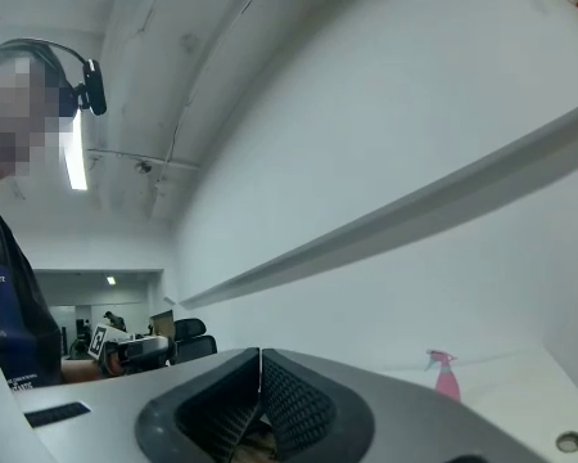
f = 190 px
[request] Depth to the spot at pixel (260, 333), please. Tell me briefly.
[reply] About 57.7 inches from the camera.
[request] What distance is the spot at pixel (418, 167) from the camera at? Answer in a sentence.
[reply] It's 27.1 inches away.
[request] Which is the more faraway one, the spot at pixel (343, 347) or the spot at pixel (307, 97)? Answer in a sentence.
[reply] The spot at pixel (307, 97) is further away.
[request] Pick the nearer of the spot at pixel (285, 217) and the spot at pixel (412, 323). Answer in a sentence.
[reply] The spot at pixel (412, 323) is nearer the lens.
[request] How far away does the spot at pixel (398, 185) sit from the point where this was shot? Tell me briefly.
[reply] Around 29.0 inches.
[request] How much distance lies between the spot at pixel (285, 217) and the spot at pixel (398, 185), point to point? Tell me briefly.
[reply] Around 24.8 inches, point to point.
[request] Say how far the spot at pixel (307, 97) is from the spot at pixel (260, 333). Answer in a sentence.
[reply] I get 69.9 inches.
